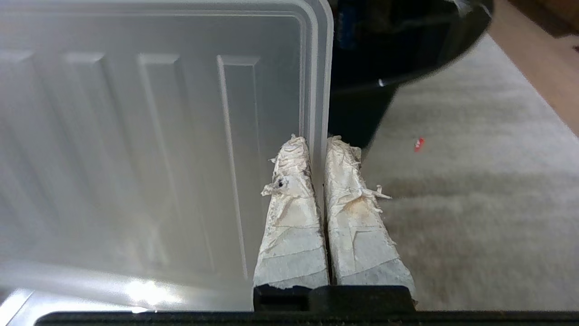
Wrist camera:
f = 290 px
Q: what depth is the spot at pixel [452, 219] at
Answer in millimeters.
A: 776 mm
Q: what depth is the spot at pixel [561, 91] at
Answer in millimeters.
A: 1079 mm
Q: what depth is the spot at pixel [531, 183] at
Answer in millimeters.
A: 836 mm
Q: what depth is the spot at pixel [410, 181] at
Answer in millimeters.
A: 854 mm
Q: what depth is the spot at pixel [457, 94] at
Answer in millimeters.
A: 1086 mm
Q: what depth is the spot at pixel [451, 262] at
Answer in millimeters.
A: 705 mm
